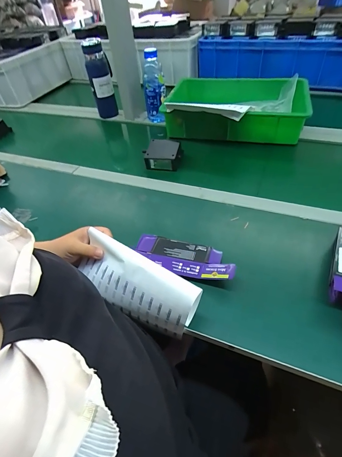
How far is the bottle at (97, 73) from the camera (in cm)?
91.7
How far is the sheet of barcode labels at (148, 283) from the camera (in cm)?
41.6
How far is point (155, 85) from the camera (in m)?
0.825
